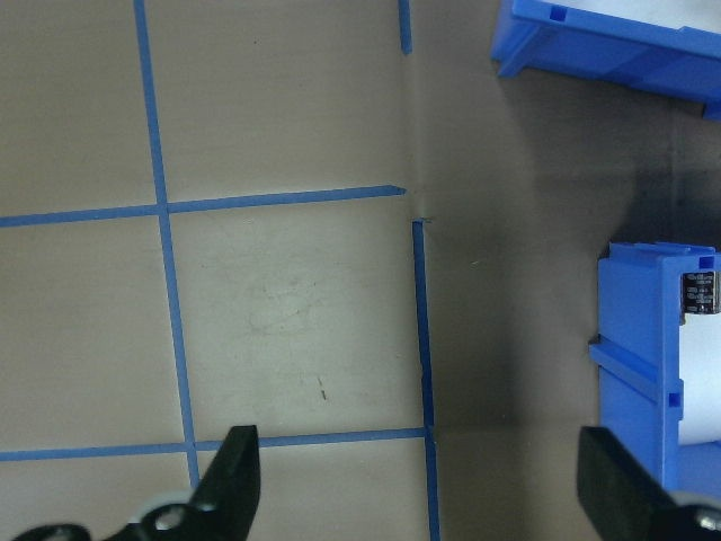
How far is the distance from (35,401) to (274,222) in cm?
30.3

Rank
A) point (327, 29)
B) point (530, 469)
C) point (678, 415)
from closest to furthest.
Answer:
point (678, 415) → point (327, 29) → point (530, 469)

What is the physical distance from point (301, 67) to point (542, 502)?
47.8cm

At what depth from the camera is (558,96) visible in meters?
0.471

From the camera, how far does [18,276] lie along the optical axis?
0.507 m

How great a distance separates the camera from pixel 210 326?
506 millimetres

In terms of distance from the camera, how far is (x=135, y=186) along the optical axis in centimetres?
49.3

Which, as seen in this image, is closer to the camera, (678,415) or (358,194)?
(678,415)

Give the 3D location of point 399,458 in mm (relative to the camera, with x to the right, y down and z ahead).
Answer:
(34, 185, 516)

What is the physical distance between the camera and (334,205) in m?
0.489

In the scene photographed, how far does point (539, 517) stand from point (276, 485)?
0.264 metres

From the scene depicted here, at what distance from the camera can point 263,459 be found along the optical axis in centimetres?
52.1

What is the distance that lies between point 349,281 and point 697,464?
14.47 inches

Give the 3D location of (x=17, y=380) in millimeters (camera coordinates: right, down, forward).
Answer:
(-347, 109, 519)

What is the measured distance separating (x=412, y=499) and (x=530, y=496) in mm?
116

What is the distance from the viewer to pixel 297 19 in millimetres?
471

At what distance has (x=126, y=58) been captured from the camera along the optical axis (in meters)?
0.479

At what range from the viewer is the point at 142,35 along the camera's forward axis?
0.476m

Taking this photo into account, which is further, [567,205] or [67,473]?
[67,473]

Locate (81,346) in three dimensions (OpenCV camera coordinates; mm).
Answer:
(-279, 74, 513)

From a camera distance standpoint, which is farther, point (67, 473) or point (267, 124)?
point (67, 473)

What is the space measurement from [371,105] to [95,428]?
418mm

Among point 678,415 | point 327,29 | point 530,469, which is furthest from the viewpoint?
point 530,469
